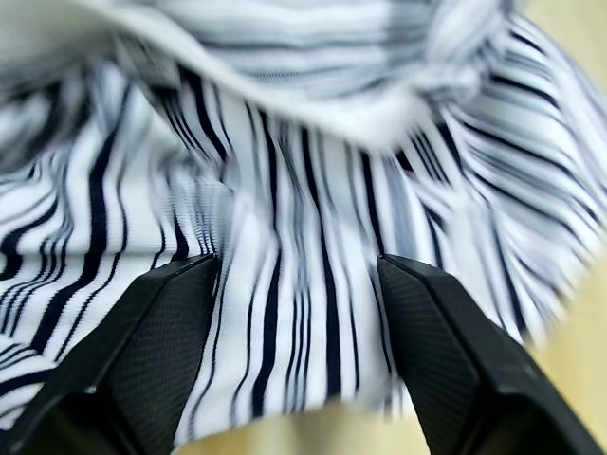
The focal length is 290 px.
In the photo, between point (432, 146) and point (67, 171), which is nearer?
point (67, 171)

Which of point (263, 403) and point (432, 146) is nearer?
point (263, 403)

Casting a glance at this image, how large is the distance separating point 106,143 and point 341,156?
7.7 centimetres

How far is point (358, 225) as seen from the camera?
103mm

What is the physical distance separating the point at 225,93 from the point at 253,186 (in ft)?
0.10

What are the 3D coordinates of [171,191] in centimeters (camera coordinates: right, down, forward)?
(-4.3, -1.8, 9.5)

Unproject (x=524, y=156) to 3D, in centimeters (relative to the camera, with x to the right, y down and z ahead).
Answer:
(9.0, -3.6, 11.7)

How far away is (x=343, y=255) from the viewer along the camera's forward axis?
0.10 meters

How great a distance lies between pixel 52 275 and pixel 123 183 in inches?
1.30

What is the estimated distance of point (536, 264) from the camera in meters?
0.11

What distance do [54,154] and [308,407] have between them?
0.360 feet

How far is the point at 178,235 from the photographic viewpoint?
9.2 cm

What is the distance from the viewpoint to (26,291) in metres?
0.08

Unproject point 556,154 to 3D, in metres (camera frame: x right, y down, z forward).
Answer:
(0.103, -0.037, 0.116)

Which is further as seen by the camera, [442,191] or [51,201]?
[442,191]

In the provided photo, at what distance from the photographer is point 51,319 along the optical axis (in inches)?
3.07

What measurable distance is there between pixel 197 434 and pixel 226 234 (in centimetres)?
5.8

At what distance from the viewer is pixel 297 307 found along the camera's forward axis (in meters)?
0.09

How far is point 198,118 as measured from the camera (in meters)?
0.10

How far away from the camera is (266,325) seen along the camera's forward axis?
9.0cm

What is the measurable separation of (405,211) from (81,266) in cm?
10.6
